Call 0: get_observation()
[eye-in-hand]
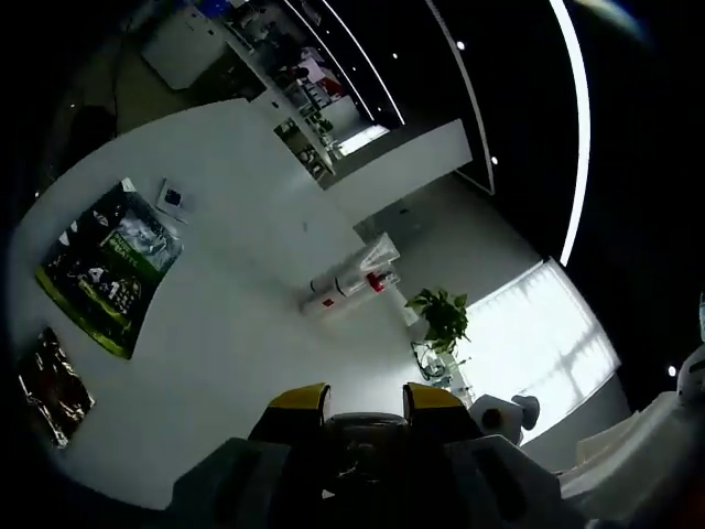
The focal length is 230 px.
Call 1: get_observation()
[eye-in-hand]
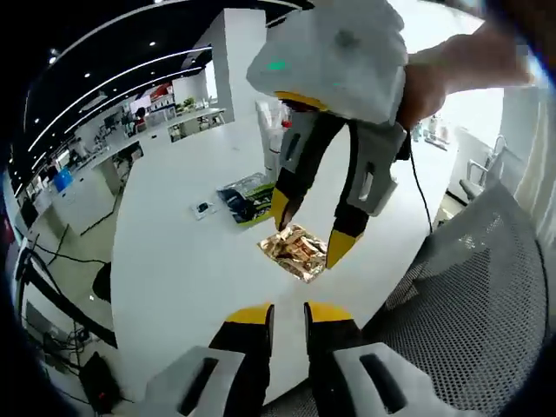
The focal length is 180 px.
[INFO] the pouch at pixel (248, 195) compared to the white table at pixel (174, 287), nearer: the white table
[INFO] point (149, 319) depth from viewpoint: 16.9cm
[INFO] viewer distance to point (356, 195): 12.3cm
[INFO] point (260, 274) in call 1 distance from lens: 23.2cm
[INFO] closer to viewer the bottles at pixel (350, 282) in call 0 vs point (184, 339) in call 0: point (184, 339) in call 0
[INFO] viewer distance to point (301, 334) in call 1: 17.0cm
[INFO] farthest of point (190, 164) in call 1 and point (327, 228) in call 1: point (190, 164) in call 1
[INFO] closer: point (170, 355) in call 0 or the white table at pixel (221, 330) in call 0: point (170, 355) in call 0
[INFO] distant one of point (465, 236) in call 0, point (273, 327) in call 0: point (465, 236) in call 0
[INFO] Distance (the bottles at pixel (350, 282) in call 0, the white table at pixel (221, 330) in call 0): 21.1cm
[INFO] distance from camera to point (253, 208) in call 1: 33.1cm
